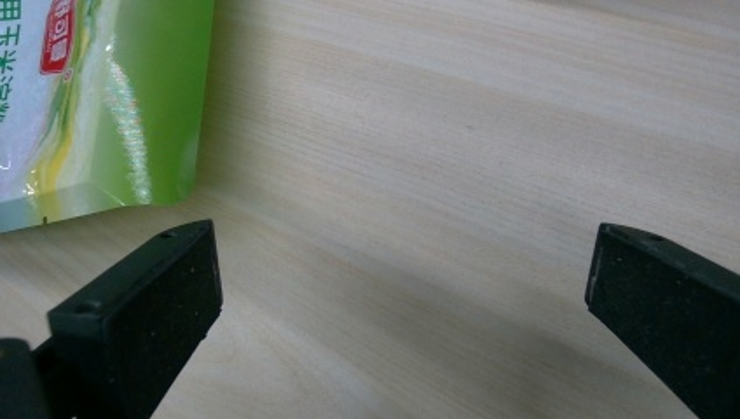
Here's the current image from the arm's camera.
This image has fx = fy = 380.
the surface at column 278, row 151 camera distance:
15.7 cm.
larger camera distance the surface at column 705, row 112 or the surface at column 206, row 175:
The surface at column 206, row 175.
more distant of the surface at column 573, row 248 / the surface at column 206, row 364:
The surface at column 206, row 364.
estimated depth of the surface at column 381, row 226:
13.8 cm.
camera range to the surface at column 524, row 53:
14.1 cm.
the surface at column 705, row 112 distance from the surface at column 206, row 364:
19.1 cm.
